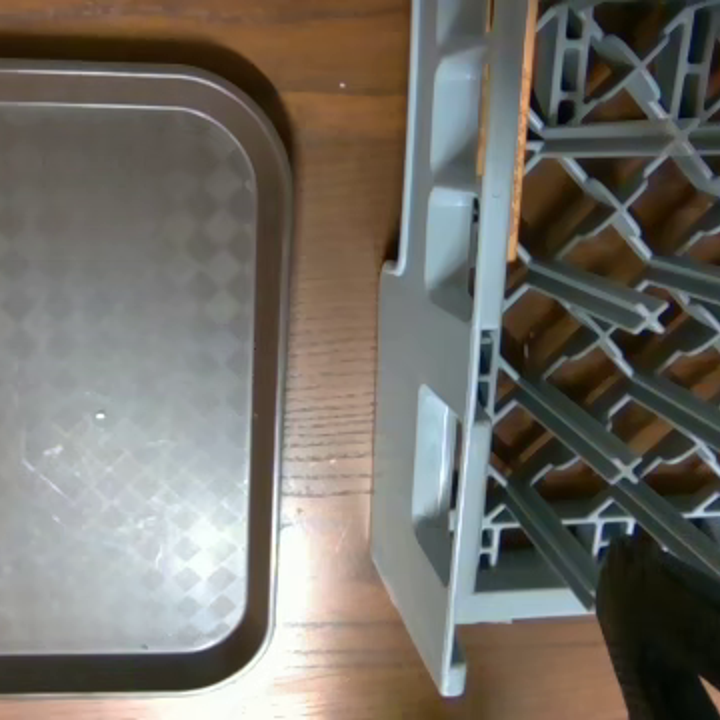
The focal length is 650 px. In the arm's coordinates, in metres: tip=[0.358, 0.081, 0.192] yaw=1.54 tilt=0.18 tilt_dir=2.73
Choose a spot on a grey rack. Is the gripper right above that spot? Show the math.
Grey rack: at (695, 103)
Where the gripper would land: (241, 315)
Gap right in the image ≈ 0.179 m
Gap up in the image ≈ 0.089 m
Image right, in the arm's axes = (cos(yaw), sin(yaw)) = (cos(1.54), sin(1.54)) = (0.031, 1.000)
Image up, in the arm's axes = (-sin(yaw), cos(yaw)) = (-1.000, 0.031)
Move = gap right × image right + gap up × image up = 0.179 × (0.031, 1.000) + 0.089 × (-1.000, 0.031) = (-0.083, 0.182) m
Goal = tip + move = (0.358, 0.081) + (-0.083, 0.182) = (0.275, 0.263) m
Distance to move = √((-0.083)² + 0.182²) = 0.200 m
Lined up (within 0.02 m)? 0.200 ≥ 0.02, so no
